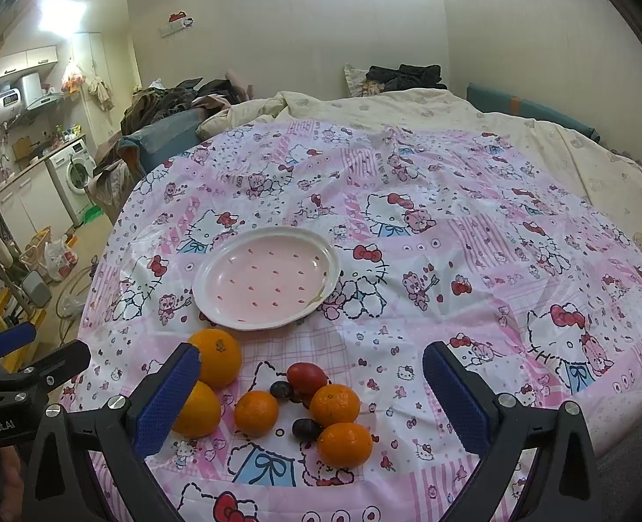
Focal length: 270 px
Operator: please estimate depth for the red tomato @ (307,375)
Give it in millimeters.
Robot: about 232mm
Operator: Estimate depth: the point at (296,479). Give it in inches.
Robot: about 6.4in
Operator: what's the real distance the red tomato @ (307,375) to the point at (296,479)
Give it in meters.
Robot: about 0.099m
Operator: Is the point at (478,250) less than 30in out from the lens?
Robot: yep
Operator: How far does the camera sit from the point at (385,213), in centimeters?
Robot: about 46.0cm
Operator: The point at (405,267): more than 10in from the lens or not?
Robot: yep
